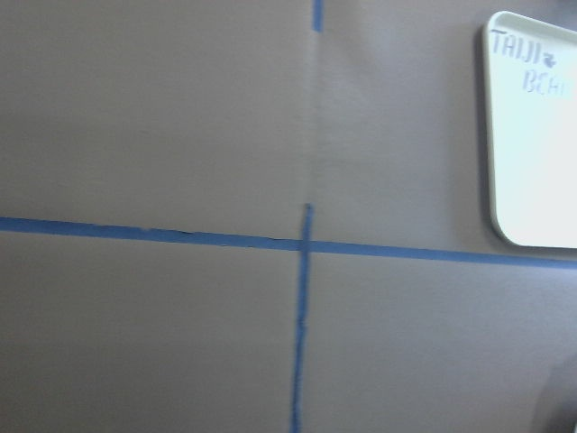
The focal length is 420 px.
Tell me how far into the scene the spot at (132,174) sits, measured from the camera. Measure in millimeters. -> 340 millimeters
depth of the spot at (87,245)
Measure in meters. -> 0.323 meters
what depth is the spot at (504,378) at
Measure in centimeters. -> 41.3 centimeters
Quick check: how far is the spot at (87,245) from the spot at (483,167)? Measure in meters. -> 0.387 meters
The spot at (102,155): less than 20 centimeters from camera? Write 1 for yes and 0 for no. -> 0
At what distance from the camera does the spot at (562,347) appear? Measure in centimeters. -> 43.8 centimeters
